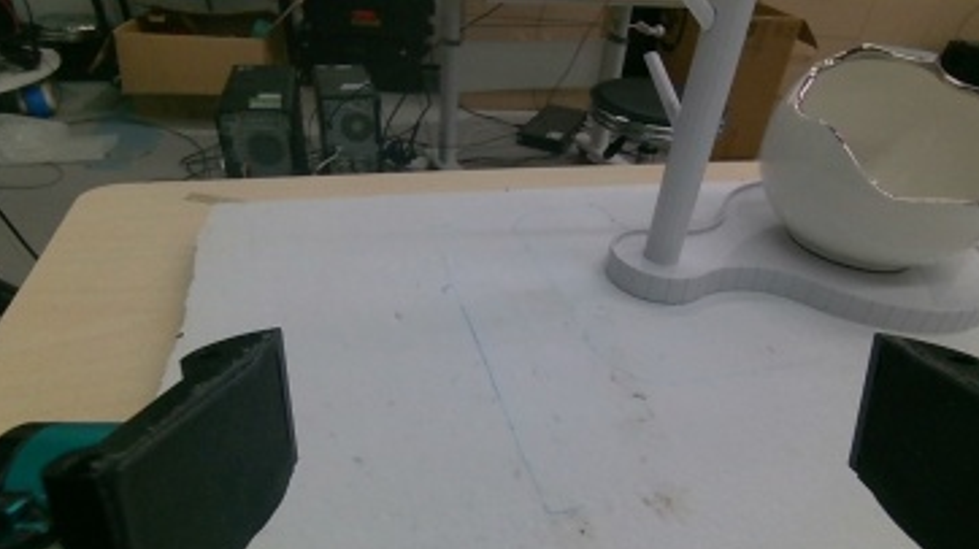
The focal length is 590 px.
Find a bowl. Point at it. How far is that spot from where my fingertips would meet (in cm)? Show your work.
Where the fingertips would meet: at (564, 361), depth ≈ 11.4 cm
Bowl: at (901, 160), depth ≈ 37.3 cm
Forward = object depth - fingertip depth = 37.3 - 11.4 = 25.9 cm
Right of the fingertips ≈ 23.9 cm
Down from the fingertips ≈ -11.1 cm
Straight-line distance = √(forward² + right² + down²) = √(25.9² + 23.9² + (-11.1)²) = 36.9 cm
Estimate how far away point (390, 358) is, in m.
0.275
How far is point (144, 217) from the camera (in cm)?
38.8
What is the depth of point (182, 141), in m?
2.121
